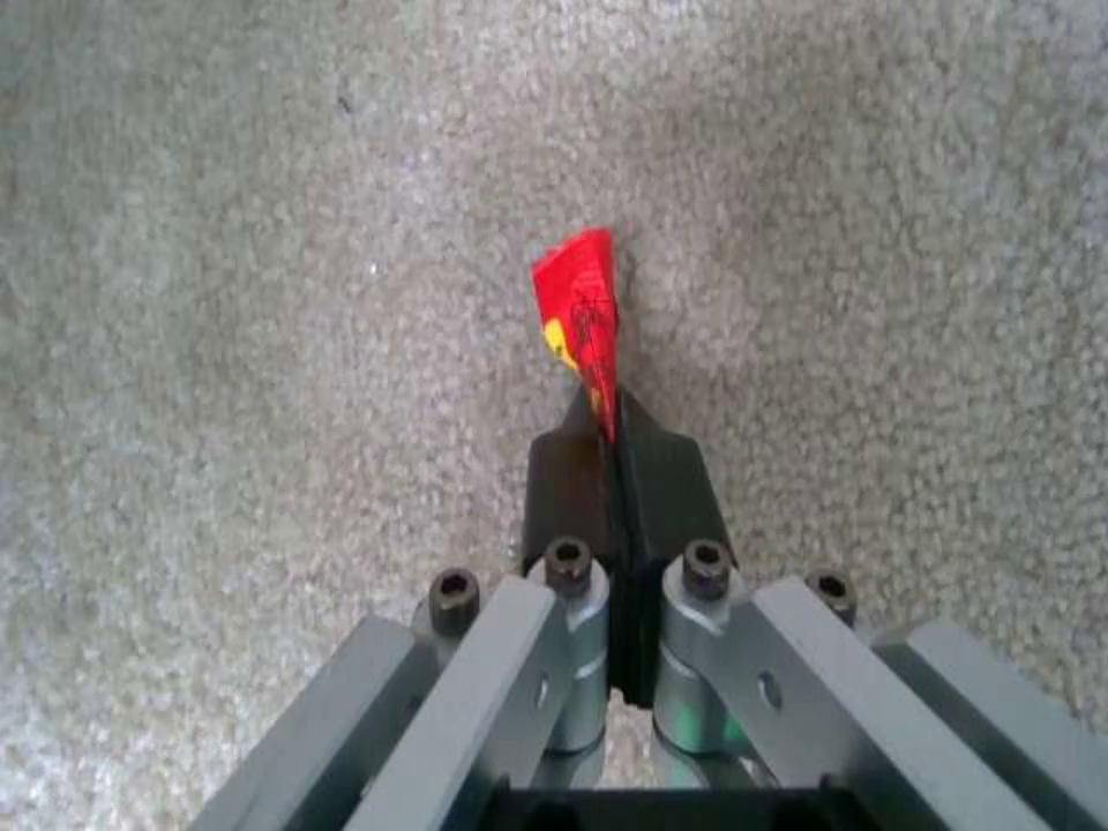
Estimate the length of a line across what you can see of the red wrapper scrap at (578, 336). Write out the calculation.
Physical size ≈ 1.6 cm
Edge pixels: (544, 339), (617, 334)
Size in the image = √((617 - 544)² + (339 - 334)²) = 73 px
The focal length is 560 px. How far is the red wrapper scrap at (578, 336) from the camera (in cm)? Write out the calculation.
Distance from the camera = focal length × physical size / size in the image = 560 × 1.6 / 73 = 12.3 cm
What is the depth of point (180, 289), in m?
0.140
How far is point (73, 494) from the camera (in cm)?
14.5
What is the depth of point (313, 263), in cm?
13.6
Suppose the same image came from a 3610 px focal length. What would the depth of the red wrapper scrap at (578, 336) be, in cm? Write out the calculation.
Distance from the camera = focal length × physical size / size in the image = 3610 × 1.6 / 73 = 79.1 cm
